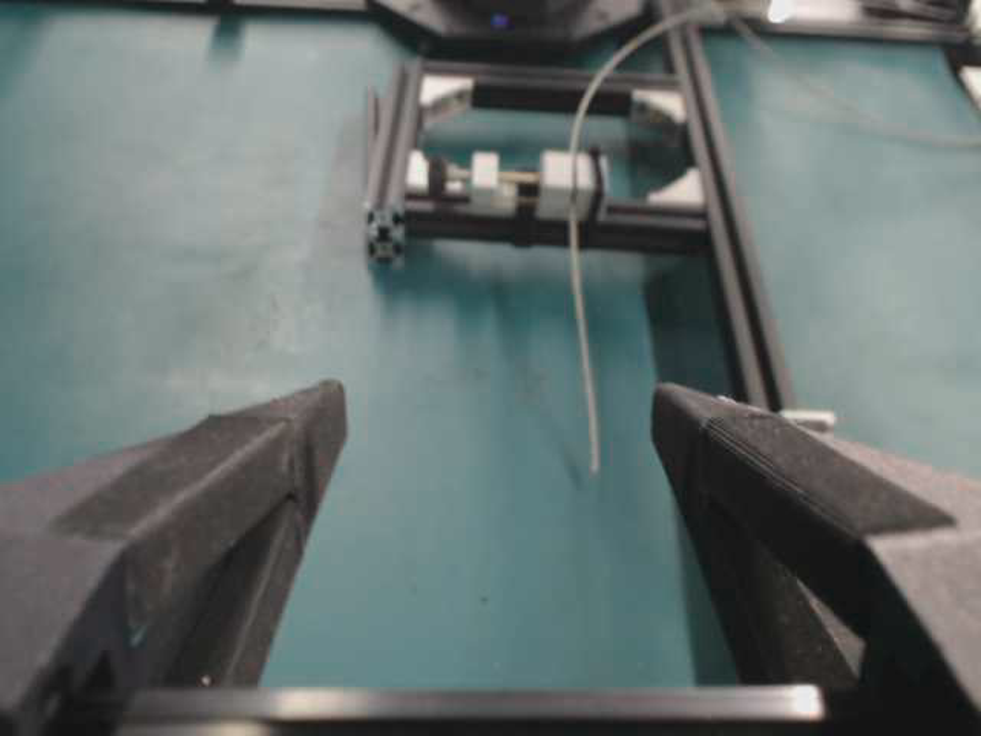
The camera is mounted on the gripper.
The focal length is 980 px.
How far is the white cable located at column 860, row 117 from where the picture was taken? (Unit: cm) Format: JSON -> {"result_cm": 61.3}
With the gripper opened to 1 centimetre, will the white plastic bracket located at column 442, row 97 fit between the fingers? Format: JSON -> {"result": false}
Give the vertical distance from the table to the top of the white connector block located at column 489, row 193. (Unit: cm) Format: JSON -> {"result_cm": 5.2}
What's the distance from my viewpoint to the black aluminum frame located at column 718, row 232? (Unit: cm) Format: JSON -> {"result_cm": 46.8}
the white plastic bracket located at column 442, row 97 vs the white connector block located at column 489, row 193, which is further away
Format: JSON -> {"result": "white plastic bracket"}
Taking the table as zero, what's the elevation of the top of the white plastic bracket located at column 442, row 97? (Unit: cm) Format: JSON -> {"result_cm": 3.2}
